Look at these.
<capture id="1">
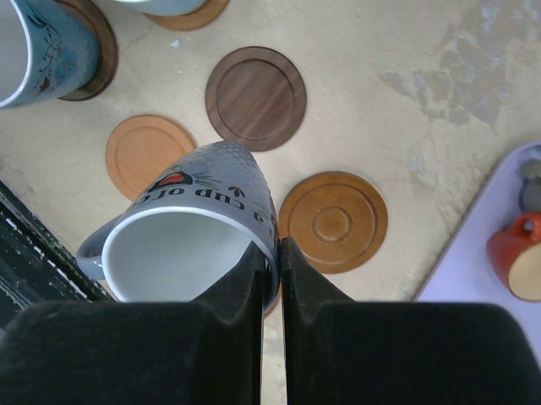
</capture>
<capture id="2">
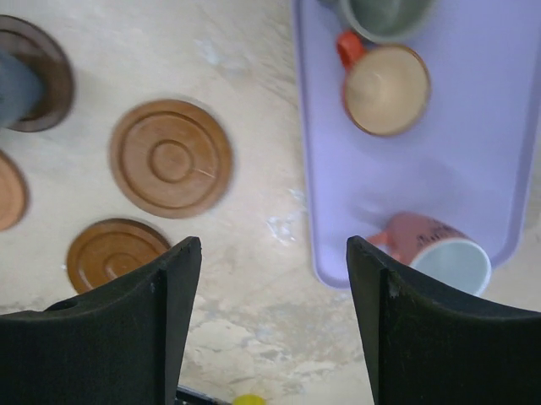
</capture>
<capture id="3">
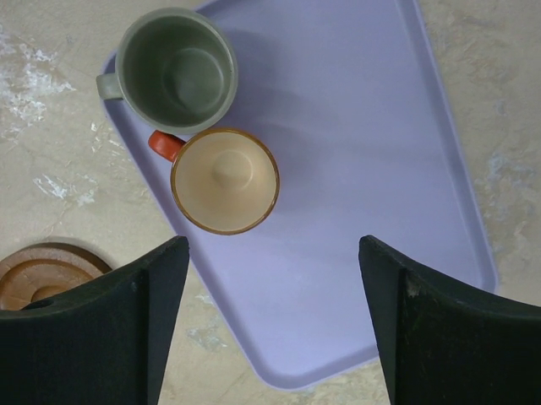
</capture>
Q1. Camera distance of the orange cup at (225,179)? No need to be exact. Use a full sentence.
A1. Relative to the camera, the orange cup at (225,179) sits at a depth of 0.24 m.

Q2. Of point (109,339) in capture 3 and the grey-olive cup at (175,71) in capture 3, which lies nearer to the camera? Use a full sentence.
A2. In the comparison between point (109,339) in capture 3 and the grey-olive cup at (175,71) in capture 3, the closer to the camera is point (109,339) in capture 3.

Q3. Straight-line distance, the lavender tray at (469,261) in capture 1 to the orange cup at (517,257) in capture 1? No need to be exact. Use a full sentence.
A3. The vector from the lavender tray at (469,261) in capture 1 to the orange cup at (517,257) in capture 1 has a length of 0.06 m.

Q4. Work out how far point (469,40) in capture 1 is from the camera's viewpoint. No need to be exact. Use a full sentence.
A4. Point (469,40) in capture 1 is at a depth of 0.28 m.

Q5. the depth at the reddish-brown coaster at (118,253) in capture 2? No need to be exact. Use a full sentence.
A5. Measured from the camera, the reddish-brown coaster at (118,253) in capture 2 is 0.33 m away.

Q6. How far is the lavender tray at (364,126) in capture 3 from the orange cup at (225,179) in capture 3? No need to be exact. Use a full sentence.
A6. As the crow flies, the lavender tray at (364,126) in capture 3 to the orange cup at (225,179) in capture 3 is 0.11 m.

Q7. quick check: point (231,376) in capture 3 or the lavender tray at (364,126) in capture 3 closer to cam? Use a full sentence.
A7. Looking at point (231,376) in capture 3 and the lavender tray at (364,126) in capture 3, what sits nearer the lens is the lavender tray at (364,126) in capture 3.

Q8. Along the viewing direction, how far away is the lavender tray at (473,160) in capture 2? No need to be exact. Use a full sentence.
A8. From the lens, the lavender tray at (473,160) in capture 2 is about 0.32 m away.

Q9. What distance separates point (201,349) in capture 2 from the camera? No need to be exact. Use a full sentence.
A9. The camera is separated from point (201,349) in capture 2 by 0.39 m.

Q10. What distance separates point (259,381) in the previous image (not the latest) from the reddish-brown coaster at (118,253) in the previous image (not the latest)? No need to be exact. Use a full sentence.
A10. From point (259,381) in the previous image (not the latest) to the reddish-brown coaster at (118,253) in the previous image (not the latest) it is 0.24 m.

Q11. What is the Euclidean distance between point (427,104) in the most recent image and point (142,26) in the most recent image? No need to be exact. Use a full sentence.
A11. The segment joining point (427,104) in the most recent image and point (142,26) in the most recent image has a length of 0.20 m.

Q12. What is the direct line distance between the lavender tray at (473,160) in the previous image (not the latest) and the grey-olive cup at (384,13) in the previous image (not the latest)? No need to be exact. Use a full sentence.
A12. A string stretched from the lavender tray at (473,160) in the previous image (not the latest) to the grey-olive cup at (384,13) in the previous image (not the latest) would measure 0.17 m.

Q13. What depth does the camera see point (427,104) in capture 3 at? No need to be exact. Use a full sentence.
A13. The z-distance from the camera to point (427,104) in capture 3 is 0.24 m.

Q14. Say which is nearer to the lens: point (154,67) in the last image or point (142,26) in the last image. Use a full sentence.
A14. Between point (154,67) in the last image and point (142,26) in the last image, the one closer to the camera is point (142,26) in the last image.

